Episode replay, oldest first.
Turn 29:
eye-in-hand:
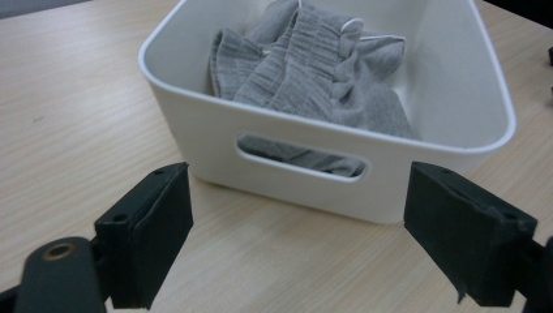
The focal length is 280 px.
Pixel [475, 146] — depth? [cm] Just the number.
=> 16.1
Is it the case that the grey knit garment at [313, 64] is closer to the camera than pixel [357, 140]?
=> no
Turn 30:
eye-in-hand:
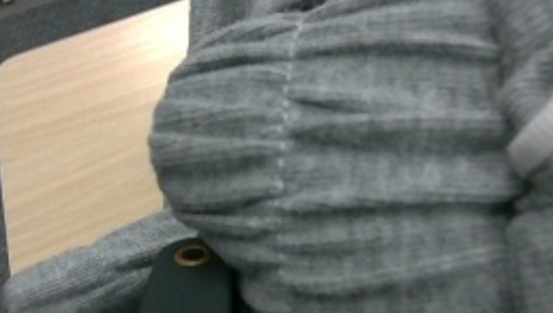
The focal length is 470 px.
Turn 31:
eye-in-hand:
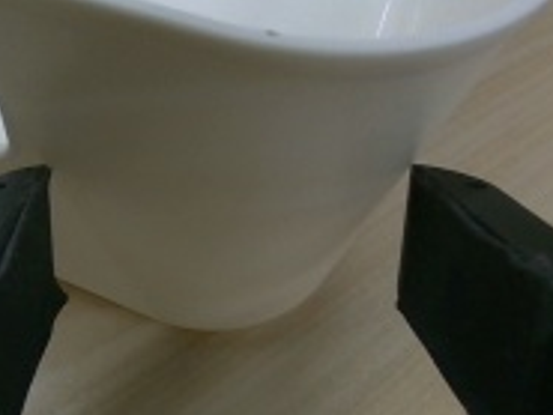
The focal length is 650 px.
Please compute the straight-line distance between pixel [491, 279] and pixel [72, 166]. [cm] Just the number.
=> 5.7
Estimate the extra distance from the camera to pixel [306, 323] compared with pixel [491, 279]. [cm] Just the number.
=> 7.5
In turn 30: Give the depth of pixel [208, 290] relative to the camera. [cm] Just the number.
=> 7.1
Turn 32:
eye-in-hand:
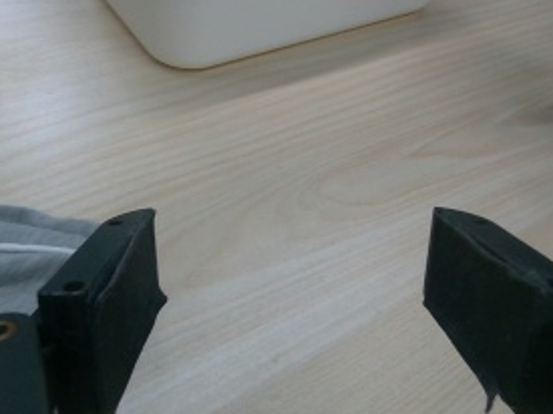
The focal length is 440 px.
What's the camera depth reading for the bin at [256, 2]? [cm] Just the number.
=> 26.6
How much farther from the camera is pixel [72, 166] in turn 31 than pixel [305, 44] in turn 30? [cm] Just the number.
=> 2.2
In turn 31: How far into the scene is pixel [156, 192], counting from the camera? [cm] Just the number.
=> 9.0
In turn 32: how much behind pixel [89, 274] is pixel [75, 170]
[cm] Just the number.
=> 15.1
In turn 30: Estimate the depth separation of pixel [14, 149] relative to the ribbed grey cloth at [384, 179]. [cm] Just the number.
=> 29.3
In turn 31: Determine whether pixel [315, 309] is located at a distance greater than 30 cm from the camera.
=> no
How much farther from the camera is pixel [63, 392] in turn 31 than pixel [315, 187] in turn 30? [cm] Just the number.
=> 7.1
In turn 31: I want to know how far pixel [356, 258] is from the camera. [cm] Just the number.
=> 16.9
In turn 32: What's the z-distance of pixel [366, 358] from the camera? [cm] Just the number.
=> 18.4
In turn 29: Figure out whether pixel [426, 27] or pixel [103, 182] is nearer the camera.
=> pixel [103, 182]
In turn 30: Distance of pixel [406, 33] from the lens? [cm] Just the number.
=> 6.3
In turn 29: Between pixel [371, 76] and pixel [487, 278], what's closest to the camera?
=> pixel [487, 278]
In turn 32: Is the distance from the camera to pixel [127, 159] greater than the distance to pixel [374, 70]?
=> no
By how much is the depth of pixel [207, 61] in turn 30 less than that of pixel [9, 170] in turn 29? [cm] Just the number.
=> 13.5
